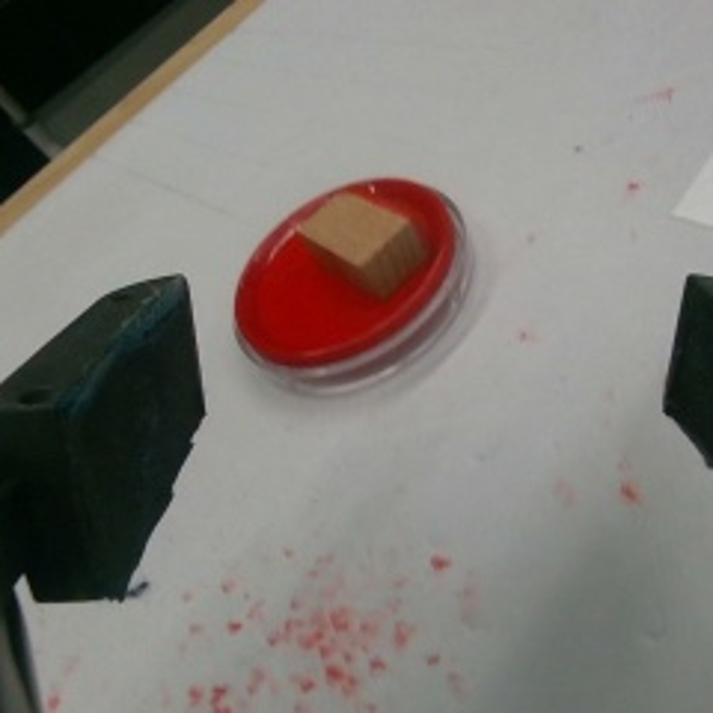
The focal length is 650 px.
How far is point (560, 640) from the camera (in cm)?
12.8
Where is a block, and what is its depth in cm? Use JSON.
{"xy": [363, 248], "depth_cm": 17.9}
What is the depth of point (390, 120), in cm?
26.6
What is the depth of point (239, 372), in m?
0.21
